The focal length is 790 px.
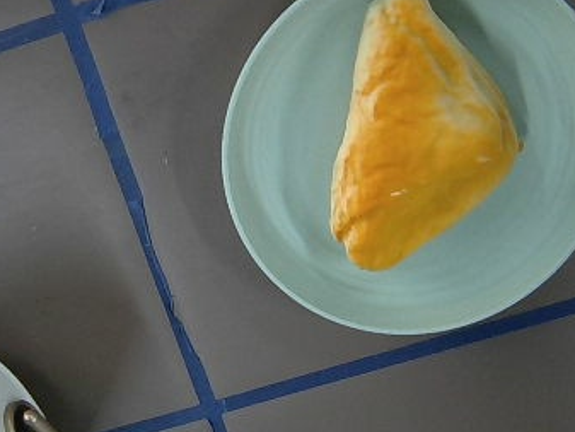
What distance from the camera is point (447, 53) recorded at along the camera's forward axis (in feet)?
1.251

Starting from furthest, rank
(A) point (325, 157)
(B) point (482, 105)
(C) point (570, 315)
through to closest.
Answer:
(C) point (570, 315)
(A) point (325, 157)
(B) point (482, 105)

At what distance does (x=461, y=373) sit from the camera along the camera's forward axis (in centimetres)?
48.0

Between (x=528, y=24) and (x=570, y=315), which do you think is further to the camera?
(x=570, y=315)

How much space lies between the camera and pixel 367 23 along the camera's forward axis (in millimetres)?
390

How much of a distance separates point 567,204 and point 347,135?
12.9 centimetres

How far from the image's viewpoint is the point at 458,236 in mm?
442

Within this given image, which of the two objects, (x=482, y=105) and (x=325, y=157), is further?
(x=325, y=157)

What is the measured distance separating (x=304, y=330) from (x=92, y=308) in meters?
0.123

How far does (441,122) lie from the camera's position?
378 millimetres

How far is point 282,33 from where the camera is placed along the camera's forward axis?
1.283 ft

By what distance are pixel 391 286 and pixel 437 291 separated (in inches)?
1.01

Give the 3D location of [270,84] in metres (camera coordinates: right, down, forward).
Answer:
(-0.009, -0.067, 0.402)

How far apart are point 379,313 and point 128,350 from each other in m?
0.146

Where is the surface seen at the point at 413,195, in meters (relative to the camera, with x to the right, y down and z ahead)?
(0.061, -0.010, 0.391)

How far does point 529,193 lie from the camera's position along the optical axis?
0.436 m

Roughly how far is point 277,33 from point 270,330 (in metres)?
0.172

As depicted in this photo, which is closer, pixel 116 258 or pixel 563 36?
pixel 563 36

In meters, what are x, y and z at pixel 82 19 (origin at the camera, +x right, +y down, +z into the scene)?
(-0.104, -0.100, 0.395)

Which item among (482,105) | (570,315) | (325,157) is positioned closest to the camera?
(482,105)

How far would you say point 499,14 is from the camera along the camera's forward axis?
0.400 meters

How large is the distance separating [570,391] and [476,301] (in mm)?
96

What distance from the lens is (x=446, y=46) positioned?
1.251 feet
